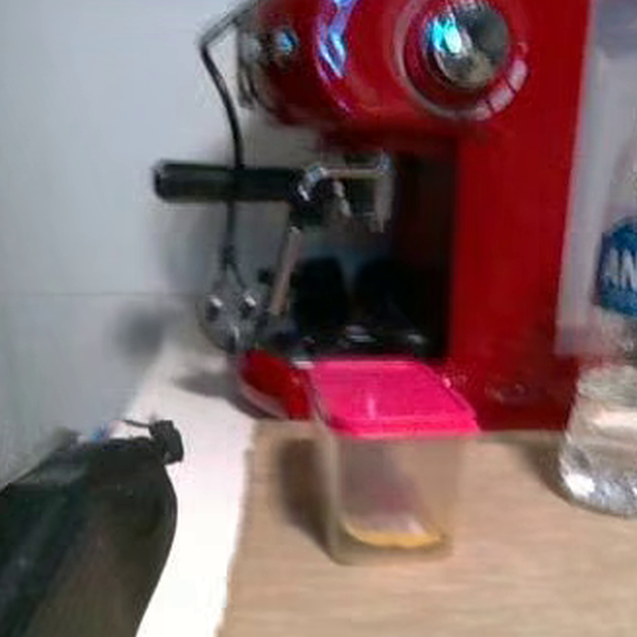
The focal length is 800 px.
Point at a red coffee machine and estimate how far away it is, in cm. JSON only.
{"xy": [471, 90], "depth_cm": 41.2}
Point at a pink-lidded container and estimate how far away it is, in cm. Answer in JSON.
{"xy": [397, 426], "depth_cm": 30.3}
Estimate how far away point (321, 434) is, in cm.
32.9
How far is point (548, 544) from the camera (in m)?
0.350
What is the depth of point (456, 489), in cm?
31.7
